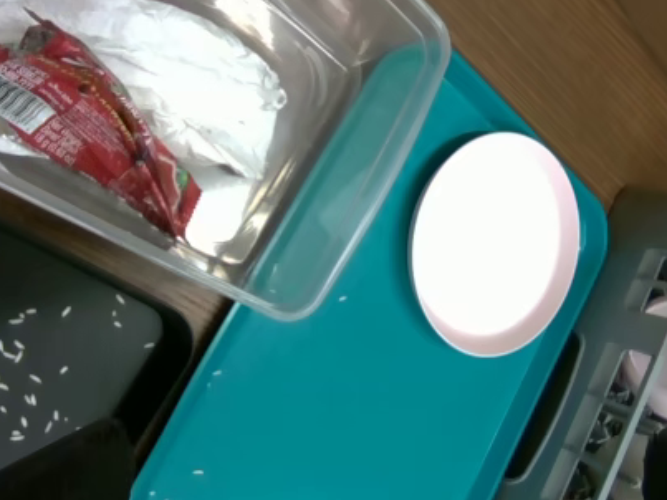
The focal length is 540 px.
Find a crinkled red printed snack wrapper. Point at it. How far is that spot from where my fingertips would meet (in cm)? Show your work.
Where the fingertips would meet: pixel (386, 449), depth ≈ 9.5 cm
Crinkled red printed snack wrapper: pixel (48, 96), depth ≈ 24.5 cm
Forward = object depth - fingertip depth = 24.5 - 9.5 = 15.0 cm
Right of the fingertips ≈ -15.7 cm
Down from the fingertips ≈ -10.8 cm
Straight-line distance = sqrt(forward^2 + right^2 + down^2) = sqrt(15.0^2 + (-15.7)^2 + (-10.8)^2) = 24.3 cm
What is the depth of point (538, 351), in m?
0.510
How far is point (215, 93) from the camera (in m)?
0.305
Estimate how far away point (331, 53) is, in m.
0.364
